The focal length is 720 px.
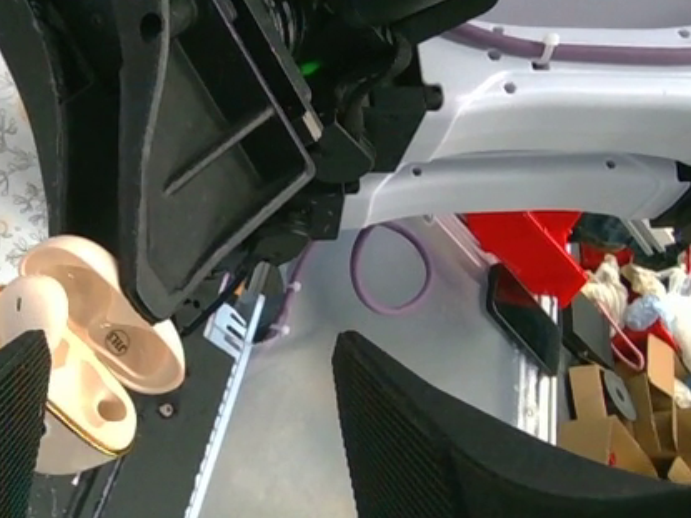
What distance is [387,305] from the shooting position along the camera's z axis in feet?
2.329

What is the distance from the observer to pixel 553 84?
365mm

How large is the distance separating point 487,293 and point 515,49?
0.536 metres

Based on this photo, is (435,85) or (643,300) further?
(643,300)

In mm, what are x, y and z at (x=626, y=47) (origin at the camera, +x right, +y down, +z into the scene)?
(133, -103, 378)

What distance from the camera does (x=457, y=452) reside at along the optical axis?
3.45 inches

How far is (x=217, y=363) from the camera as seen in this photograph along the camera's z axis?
50.9 centimetres

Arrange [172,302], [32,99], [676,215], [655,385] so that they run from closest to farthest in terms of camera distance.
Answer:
1. [172,302]
2. [32,99]
3. [676,215]
4. [655,385]

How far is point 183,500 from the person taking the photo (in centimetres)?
45.0

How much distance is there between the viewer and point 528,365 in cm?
90.7

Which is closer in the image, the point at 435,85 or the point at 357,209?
the point at 435,85

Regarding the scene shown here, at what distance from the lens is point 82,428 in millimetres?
166

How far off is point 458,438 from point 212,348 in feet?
1.423

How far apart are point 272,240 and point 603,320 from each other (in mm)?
3090

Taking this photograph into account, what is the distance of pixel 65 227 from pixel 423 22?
0.589ft

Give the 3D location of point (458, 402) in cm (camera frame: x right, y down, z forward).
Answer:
(1.6, 2.1, 10.9)

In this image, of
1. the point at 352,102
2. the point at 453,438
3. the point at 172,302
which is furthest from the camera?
the point at 352,102

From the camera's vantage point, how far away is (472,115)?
0.360m

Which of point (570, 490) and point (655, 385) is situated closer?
point (570, 490)

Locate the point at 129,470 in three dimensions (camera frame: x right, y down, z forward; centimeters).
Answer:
(-13.3, 13.1, 42.5)

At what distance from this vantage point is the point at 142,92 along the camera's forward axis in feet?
0.605

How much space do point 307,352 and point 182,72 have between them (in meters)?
0.409

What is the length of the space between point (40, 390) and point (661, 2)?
68.0cm
